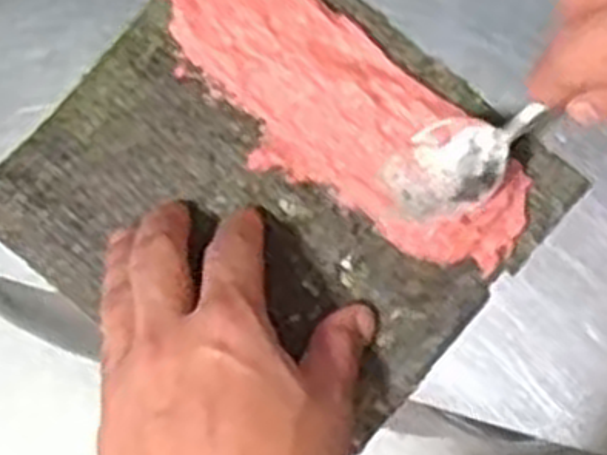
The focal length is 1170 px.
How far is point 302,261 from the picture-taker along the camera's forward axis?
1.653 feet

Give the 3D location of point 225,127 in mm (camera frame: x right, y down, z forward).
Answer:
(-34, -44, 517)

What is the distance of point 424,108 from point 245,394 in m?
0.158

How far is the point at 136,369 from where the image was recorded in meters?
0.426

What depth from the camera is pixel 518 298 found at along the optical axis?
0.492 metres

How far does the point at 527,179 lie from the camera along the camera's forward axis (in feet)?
1.625

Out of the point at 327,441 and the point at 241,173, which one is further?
the point at 241,173

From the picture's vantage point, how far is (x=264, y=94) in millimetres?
510

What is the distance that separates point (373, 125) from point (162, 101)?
9.5 cm

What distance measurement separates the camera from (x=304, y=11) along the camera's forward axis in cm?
51.3

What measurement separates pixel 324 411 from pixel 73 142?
17.7cm

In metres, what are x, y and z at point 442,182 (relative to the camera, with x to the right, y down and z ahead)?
(0.055, -0.018, 0.460)

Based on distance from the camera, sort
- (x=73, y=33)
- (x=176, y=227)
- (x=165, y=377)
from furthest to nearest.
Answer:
(x=73, y=33) → (x=176, y=227) → (x=165, y=377)

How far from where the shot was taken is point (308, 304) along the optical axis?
1.646ft

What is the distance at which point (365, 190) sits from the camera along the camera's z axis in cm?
50.2

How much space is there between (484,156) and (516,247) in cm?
6.7

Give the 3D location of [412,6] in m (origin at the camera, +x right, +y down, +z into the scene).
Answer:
(0.048, -0.097, 0.518)

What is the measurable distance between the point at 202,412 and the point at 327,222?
12.5 centimetres

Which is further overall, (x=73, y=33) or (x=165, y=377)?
(x=73, y=33)

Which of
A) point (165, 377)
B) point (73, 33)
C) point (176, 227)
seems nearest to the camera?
point (165, 377)

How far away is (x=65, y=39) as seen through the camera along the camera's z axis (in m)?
0.533

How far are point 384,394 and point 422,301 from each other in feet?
0.139
